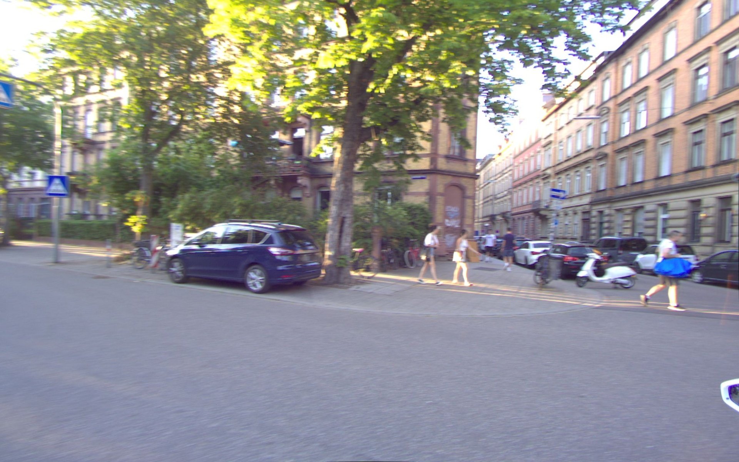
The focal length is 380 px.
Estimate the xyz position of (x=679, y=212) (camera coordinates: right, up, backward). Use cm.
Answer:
(1750, 115, -2156)

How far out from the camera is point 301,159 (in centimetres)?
2333

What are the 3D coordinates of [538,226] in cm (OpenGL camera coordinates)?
(1980, 83, -4523)

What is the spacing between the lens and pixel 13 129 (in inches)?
785

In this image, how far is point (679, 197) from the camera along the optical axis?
2177 centimetres

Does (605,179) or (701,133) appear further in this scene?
(605,179)

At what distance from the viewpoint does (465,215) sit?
20.9 metres

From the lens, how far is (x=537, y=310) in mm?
8166

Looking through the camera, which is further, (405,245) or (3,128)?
(3,128)

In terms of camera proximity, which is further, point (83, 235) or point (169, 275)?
point (83, 235)

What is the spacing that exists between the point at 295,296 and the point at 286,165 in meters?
16.8

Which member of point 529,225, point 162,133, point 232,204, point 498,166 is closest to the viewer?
point 162,133

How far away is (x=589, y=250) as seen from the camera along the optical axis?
13015mm

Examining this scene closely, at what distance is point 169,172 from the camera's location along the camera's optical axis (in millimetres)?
18566

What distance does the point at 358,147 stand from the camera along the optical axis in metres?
11.4

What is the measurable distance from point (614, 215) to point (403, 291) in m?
26.5

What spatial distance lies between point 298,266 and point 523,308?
5.24 metres

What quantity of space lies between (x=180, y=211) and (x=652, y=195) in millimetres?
27751

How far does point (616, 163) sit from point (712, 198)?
9892mm

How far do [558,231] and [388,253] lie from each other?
1227 inches

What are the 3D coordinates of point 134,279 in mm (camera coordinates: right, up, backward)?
(-6437, -1192, -10242)

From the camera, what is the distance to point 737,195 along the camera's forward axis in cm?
1768

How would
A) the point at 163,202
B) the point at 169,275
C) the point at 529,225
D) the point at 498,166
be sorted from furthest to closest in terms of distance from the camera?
the point at 498,166, the point at 529,225, the point at 163,202, the point at 169,275
